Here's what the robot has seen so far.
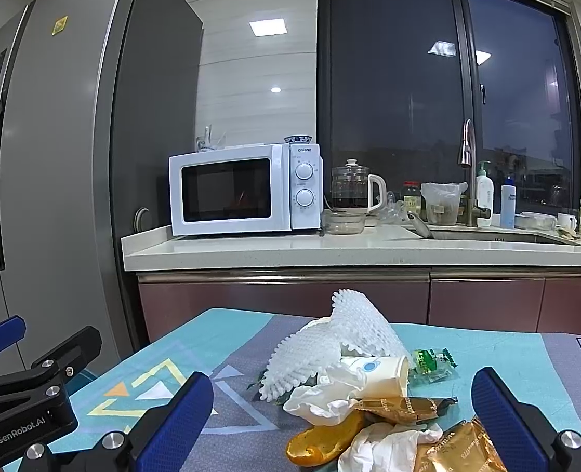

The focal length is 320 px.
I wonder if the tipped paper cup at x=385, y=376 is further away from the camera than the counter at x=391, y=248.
No.
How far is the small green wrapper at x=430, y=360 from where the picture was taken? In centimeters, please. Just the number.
31.1
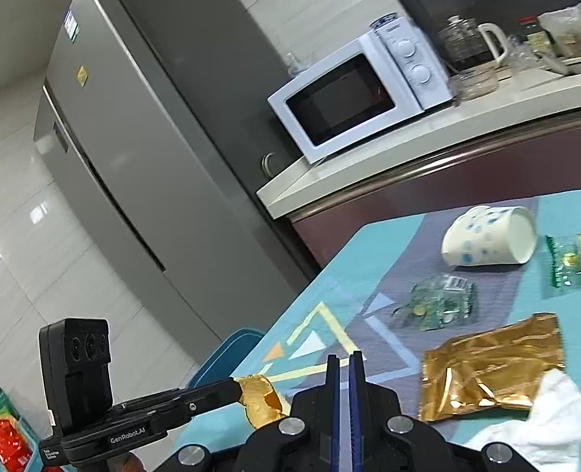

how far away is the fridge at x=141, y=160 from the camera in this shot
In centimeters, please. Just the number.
82.1
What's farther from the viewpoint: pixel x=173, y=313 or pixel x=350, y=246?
pixel x=173, y=313
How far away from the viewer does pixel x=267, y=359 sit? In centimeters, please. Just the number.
36.7
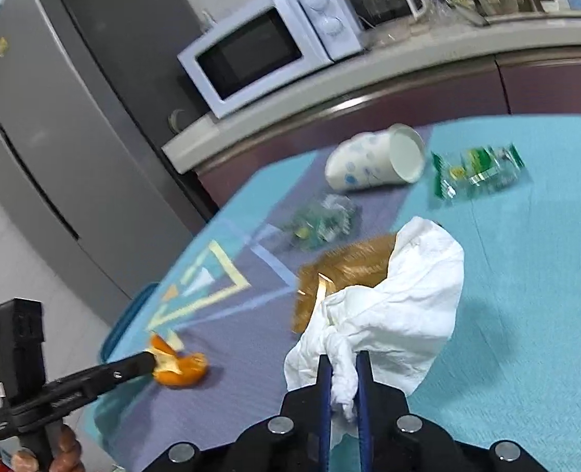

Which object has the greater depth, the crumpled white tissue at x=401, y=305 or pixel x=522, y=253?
pixel x=522, y=253
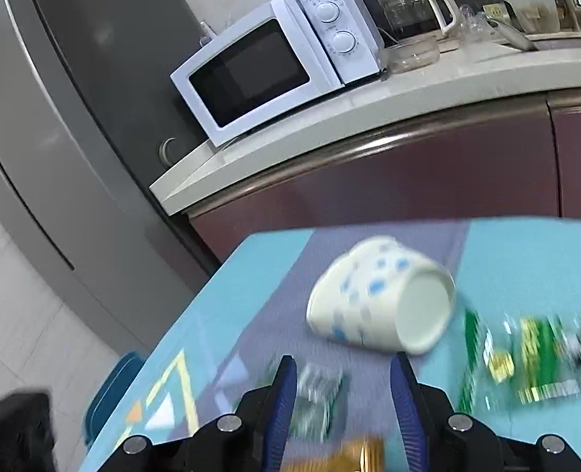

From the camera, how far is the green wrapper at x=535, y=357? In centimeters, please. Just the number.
11.3
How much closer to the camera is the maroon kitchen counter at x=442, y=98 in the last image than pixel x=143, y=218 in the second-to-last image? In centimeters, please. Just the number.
42.3
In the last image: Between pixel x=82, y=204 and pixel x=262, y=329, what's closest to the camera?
pixel x=262, y=329
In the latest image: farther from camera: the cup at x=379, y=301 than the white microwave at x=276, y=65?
No.
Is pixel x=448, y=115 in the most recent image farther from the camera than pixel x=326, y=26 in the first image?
No.
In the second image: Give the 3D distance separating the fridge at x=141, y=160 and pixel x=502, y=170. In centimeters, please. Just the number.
88.0
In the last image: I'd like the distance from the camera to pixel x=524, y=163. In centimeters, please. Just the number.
37.0
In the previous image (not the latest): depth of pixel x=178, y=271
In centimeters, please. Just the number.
40.2
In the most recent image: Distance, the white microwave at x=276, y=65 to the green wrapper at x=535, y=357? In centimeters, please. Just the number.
68.1
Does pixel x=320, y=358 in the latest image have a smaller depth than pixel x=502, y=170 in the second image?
Yes.
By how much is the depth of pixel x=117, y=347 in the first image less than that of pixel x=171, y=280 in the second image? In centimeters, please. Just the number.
41.2
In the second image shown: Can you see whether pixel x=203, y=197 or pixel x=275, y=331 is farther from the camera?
pixel x=203, y=197
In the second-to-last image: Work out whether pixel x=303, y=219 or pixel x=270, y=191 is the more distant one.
pixel x=270, y=191
